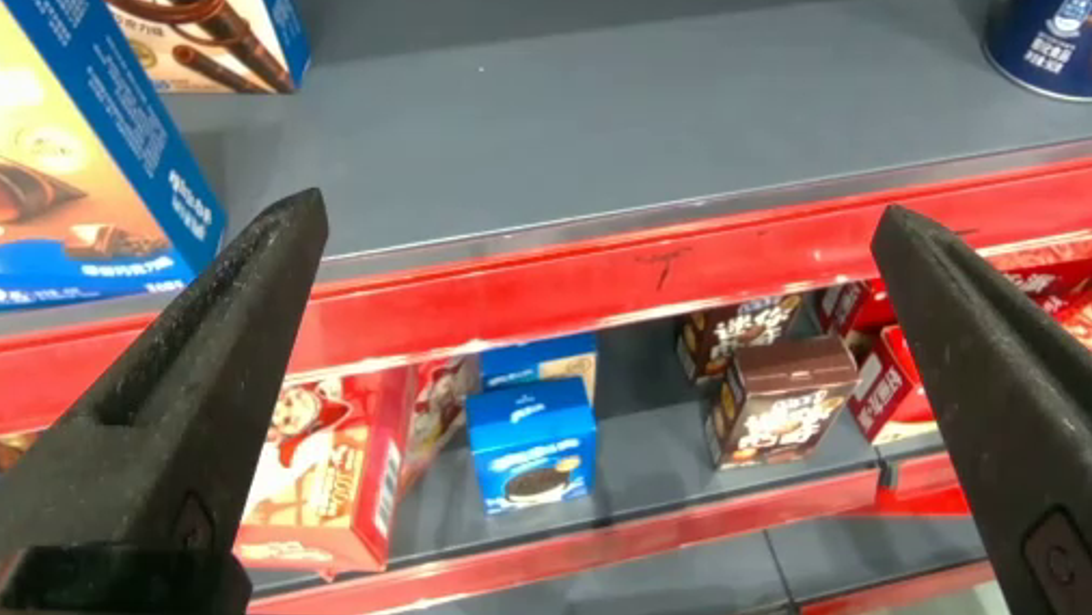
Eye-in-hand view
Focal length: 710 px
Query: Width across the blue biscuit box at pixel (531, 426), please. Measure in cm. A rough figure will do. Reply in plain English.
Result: 9 centimetres
